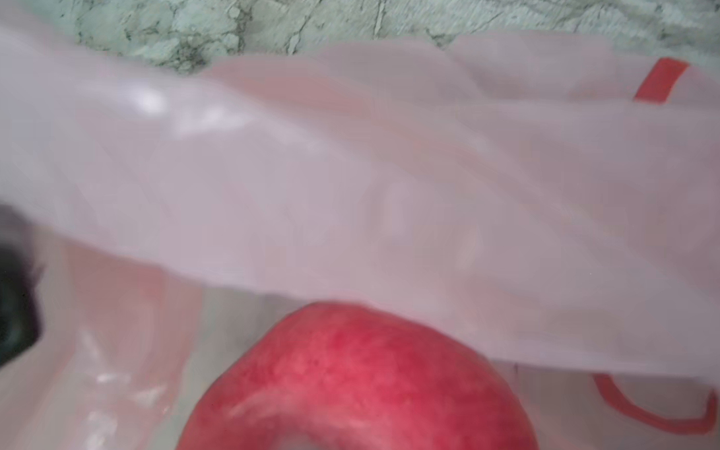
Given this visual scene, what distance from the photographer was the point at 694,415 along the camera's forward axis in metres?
0.159

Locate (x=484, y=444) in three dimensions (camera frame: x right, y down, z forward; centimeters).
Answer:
(2.1, 3.4, 7.3)

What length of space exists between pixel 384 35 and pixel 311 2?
0.065 meters

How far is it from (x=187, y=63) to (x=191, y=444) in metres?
0.303

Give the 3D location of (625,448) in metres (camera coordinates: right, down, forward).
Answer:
(0.099, 0.078, 0.162)

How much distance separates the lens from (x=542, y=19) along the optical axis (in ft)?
0.833

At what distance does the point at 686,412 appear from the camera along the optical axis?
160mm

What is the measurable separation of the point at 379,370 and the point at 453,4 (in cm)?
25.5

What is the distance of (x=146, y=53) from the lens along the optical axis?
13.54 inches

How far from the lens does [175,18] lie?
1.156ft

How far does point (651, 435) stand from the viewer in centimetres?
16.2

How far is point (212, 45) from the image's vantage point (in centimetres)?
32.6

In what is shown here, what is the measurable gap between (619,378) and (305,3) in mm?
280

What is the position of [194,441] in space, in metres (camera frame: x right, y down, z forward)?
(-0.030, 0.036, 0.076)

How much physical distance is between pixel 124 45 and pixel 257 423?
0.368 metres

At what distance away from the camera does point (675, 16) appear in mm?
232

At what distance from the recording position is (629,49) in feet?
0.757
